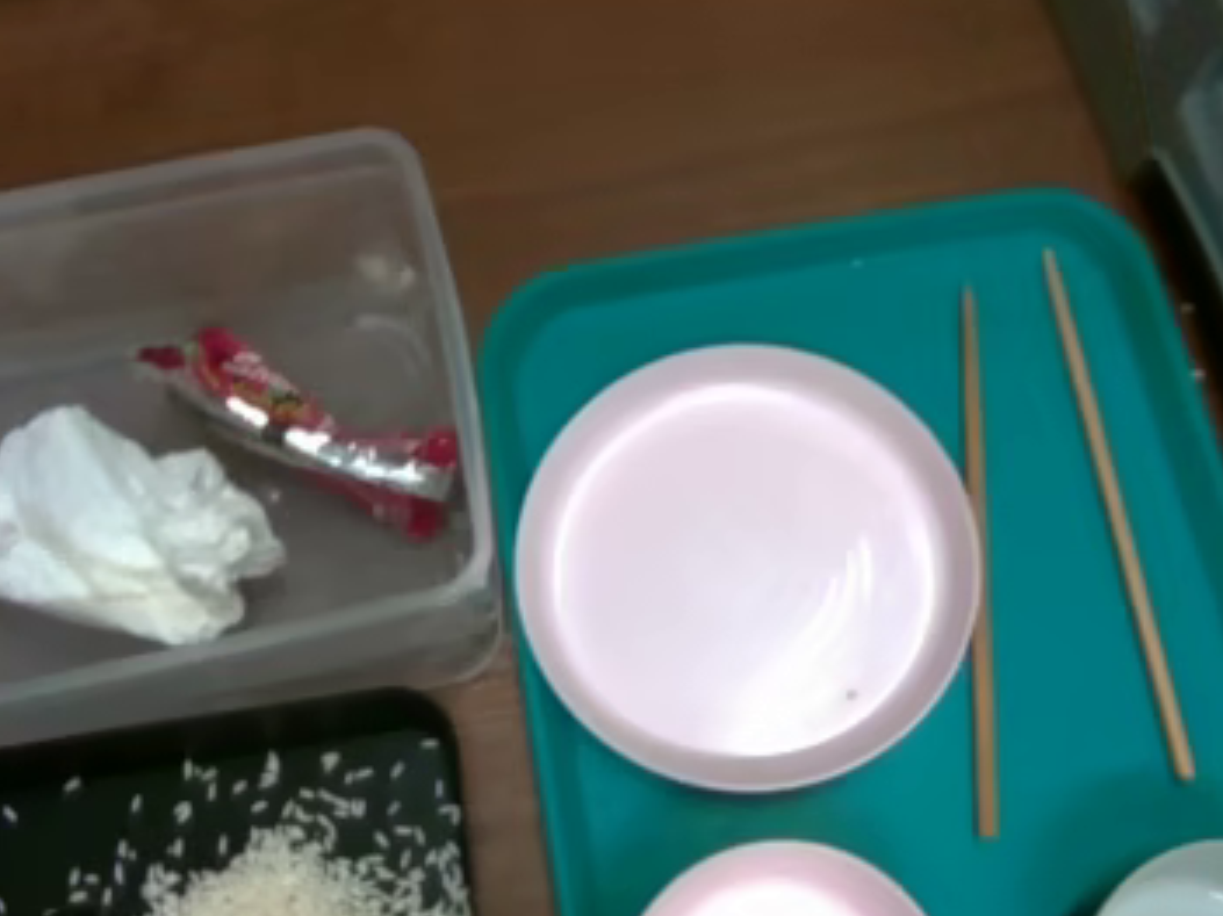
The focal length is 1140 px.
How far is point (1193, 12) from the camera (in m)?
0.461
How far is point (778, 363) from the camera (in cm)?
47.9
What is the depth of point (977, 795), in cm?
44.8
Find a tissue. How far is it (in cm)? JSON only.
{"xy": [109, 534], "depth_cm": 43.0}
